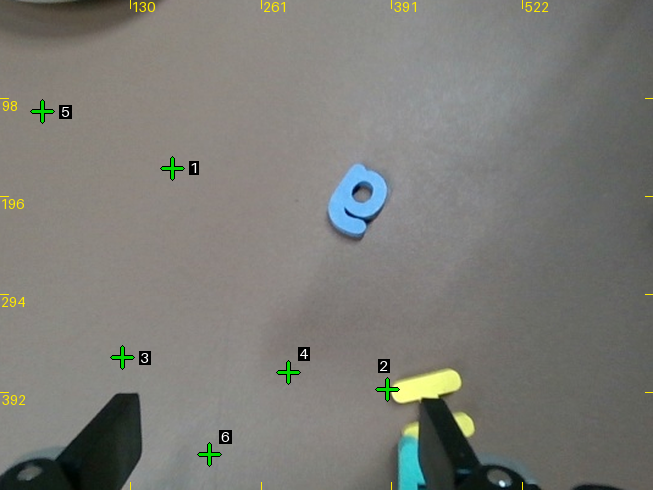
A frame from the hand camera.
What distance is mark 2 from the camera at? about 22.3cm
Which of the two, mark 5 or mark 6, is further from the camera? mark 5
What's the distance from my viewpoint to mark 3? about 23.3cm
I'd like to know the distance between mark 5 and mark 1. about 8.7cm
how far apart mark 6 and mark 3 about 6.4cm
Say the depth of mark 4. about 22.7cm
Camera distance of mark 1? about 24.9cm
